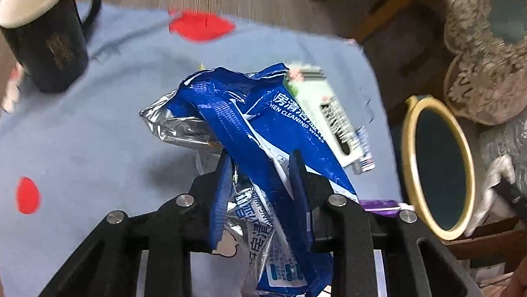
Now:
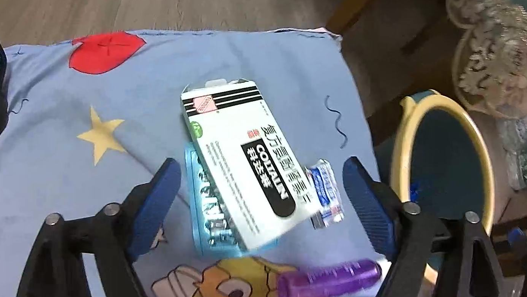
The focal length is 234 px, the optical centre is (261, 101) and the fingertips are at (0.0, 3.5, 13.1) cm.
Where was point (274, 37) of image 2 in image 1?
[326, 41]
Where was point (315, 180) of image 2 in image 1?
[358, 137]
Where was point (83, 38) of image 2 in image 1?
[178, 11]
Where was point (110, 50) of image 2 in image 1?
[208, 26]
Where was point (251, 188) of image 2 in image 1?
[327, 131]
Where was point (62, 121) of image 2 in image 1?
[162, 75]
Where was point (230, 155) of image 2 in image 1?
[314, 109]
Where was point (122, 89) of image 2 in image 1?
[220, 57]
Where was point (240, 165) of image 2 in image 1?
[320, 116]
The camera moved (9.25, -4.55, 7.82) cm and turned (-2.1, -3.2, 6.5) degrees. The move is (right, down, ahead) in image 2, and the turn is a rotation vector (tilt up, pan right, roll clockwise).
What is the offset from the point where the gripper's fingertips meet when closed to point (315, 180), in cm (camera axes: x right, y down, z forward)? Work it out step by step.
In image 1: (358, 137)
Lens distortion: small
Without the rotation = (358, 137) rotated by (2.1, 3.2, -6.5) degrees = (376, 117)
Disparity in y = 117 − 180 = -63 px
Pixels from centre = 117 − 101 = 16 px
Depth = (focal length × move down − pixels from centre × move ahead) / disparity = (234 × (-4.55) − 16 × 7.82) / (-63) = (-1064.7 − 125.12) / (-63) = -1189.82 / (-63) = 18.9 cm
Right of the camera ≈ 4.5 cm
Down from the camera ≈ 6.8 cm
Offset = (right, down, depth) − fingertips = (4.5, 6.8, 18.9) − (0.0, 3.5, 13.1) = (4.5, 3.3, 5.8) cm
If I closed now, would that point be between the fingertips? no
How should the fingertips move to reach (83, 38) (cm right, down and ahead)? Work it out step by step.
In image 1: (178, 11)
Lens distortion: too large to triangulate
Depth ≈ 19.2 cm
Right of the camera ≈ -19.3 cm
Down from the camera ≈ -6.7 cm
Offset = (right, down, depth) − fingertips = (-19.3, -6.7, 19.2) − (0.0, 3.5, 13.1) = (-19.3, -10.2, 6.1) cm
If I closed now, would that point be between the fingertips? no
